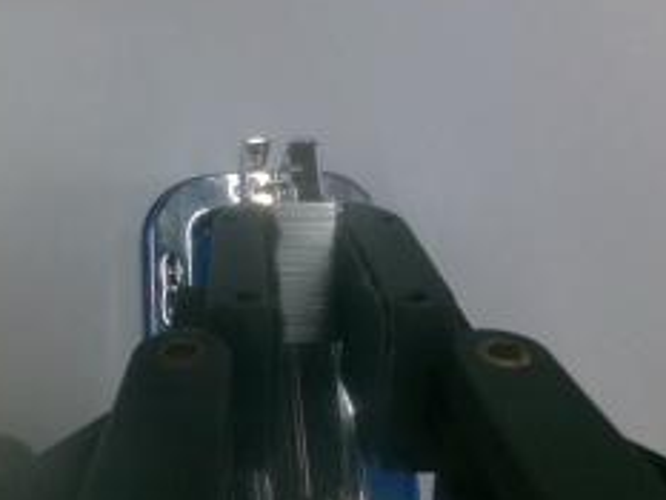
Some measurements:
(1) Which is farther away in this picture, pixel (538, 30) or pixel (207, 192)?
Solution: pixel (538, 30)
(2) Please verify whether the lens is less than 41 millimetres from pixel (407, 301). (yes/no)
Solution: no
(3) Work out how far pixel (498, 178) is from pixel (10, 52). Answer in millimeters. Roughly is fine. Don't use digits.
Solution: one hundred thirty-seven millimetres
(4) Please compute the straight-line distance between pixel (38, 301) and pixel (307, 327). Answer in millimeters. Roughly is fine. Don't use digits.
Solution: seventy-nine millimetres
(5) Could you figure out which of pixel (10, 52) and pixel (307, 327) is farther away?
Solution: pixel (10, 52)
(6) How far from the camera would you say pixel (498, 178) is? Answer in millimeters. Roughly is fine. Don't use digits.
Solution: one hundred seventy-three millimetres
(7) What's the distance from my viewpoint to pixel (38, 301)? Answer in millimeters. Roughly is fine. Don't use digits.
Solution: one hundred thirty-nine millimetres
